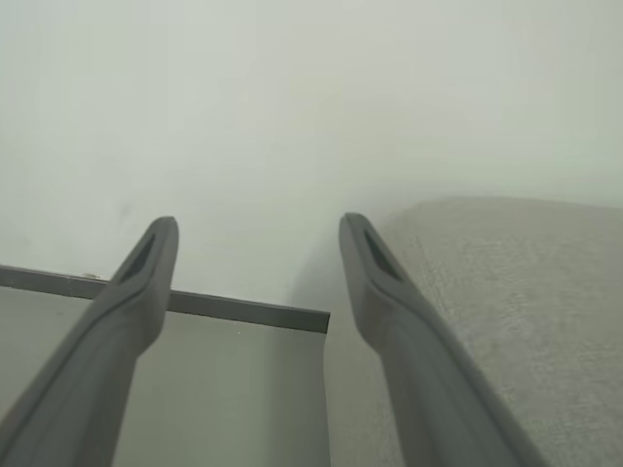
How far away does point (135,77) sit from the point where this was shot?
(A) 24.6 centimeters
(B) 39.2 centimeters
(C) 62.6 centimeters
B
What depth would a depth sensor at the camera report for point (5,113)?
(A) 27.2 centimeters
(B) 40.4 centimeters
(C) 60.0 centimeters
B
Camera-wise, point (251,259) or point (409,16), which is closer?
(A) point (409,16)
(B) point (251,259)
A
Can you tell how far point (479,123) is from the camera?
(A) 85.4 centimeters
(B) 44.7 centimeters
B
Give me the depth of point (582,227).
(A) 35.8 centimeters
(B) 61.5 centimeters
A
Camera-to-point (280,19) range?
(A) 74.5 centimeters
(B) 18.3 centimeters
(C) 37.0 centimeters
C
